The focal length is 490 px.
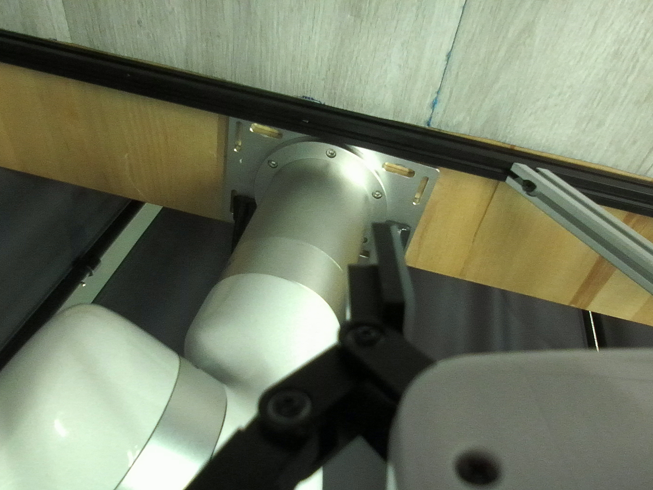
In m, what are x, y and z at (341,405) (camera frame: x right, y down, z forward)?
(0.003, 0.033, 0.100)

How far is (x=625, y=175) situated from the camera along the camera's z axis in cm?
37.9

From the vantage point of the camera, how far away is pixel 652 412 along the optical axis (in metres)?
0.070

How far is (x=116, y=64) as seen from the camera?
0.411 meters

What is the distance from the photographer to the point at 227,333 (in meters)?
0.311

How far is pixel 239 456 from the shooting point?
0.090 meters

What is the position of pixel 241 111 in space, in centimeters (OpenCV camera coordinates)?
(-7.1, -11.2, 41.1)

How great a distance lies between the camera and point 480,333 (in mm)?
624

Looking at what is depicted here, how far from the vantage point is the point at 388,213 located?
452mm

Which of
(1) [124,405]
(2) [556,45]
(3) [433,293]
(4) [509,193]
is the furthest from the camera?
(3) [433,293]

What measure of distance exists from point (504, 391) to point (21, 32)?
1.620 ft

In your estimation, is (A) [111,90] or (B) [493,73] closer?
(B) [493,73]

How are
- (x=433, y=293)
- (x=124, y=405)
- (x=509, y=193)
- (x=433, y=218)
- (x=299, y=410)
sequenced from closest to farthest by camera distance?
(x=299, y=410), (x=124, y=405), (x=509, y=193), (x=433, y=218), (x=433, y=293)

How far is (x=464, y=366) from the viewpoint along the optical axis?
0.079 meters

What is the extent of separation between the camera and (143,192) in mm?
514

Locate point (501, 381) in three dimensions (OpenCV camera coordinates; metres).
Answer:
(0.028, 0.021, 0.077)

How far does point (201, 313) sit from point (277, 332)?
0.244 ft

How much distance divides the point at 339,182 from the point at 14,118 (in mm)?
340

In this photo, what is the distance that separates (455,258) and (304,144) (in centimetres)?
18.3

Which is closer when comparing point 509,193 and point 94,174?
point 509,193

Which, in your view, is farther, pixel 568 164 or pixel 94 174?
pixel 94 174

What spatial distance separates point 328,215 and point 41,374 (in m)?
0.211

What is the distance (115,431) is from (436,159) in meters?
0.299
